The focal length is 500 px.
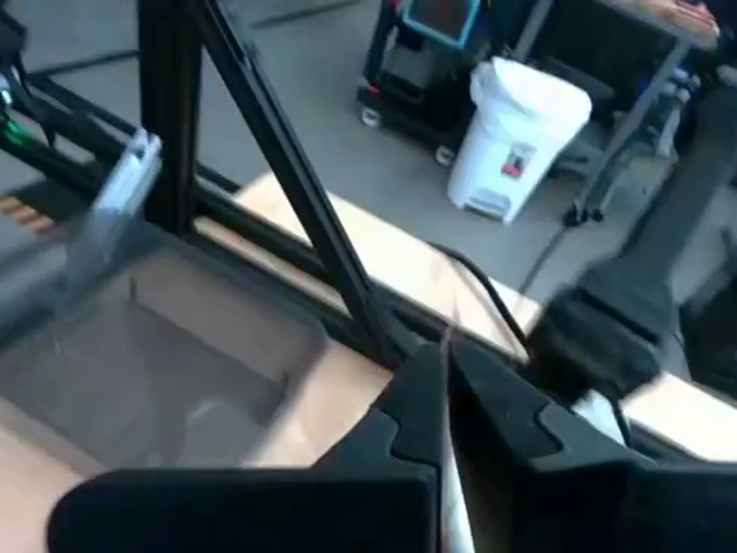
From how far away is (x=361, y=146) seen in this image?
237.2 cm

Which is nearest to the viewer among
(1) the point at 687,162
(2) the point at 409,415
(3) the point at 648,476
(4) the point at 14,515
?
(3) the point at 648,476

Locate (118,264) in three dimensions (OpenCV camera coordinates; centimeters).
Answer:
(-20.1, -0.9, 40.8)

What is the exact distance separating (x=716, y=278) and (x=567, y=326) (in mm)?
2245

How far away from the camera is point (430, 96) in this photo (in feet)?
7.93

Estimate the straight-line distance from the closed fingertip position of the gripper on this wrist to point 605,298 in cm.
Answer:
26.3

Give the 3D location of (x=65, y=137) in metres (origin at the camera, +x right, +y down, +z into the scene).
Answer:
(-0.303, -0.139, 0.507)

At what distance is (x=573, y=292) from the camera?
34.0 cm

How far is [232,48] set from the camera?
321 mm

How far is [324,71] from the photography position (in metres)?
2.89

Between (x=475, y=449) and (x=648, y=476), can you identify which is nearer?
(x=648, y=476)

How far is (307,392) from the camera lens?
1.287 ft

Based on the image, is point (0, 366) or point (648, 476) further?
point (0, 366)

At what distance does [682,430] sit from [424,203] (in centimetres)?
177.0

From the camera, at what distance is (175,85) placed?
0.36 meters

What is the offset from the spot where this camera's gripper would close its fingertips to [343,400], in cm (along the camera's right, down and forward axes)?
(-3.5, 7.9, 28.7)

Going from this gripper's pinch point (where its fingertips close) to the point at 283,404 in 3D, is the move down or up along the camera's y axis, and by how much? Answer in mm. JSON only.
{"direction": "down", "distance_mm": 78}

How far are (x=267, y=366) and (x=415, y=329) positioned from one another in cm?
13.0

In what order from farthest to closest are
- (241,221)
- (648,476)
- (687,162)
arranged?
(241,221), (687,162), (648,476)

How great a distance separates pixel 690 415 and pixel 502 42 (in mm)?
2068

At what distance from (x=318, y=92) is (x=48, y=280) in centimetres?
248.6

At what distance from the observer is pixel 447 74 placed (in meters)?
2.33

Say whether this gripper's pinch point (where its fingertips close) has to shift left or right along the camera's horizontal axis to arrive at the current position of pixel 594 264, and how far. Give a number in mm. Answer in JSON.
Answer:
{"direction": "right", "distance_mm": 146}

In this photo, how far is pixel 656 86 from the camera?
2088mm

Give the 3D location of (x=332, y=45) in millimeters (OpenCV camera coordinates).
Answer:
(-230, -1500, 3232)

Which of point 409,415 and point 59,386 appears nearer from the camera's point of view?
point 409,415

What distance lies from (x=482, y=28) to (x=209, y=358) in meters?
2.19
